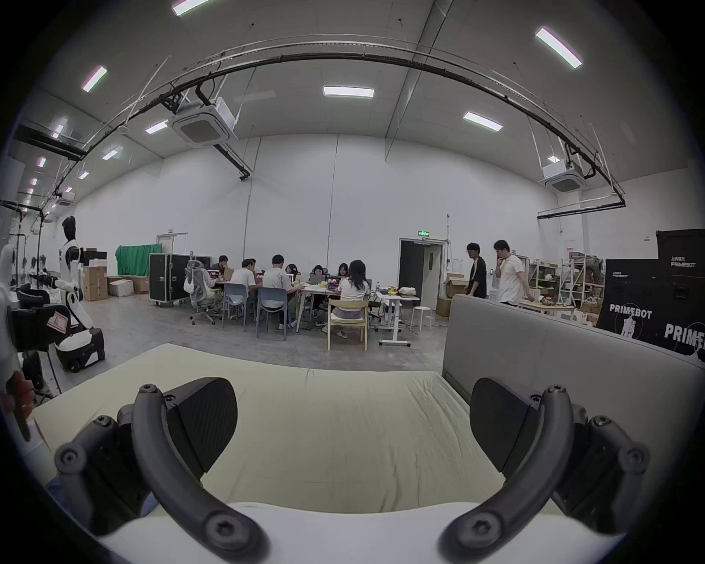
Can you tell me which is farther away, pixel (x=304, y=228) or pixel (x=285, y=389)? pixel (x=304, y=228)
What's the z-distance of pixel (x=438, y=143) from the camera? 543 centimetres
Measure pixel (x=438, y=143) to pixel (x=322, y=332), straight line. 659 centimetres
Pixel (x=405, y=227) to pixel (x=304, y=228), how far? 292 centimetres
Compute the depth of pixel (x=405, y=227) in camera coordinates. 589 centimetres
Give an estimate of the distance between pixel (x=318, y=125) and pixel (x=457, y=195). 488 centimetres
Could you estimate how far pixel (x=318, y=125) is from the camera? 508 centimetres
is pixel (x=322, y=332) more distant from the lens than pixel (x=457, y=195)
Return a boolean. false
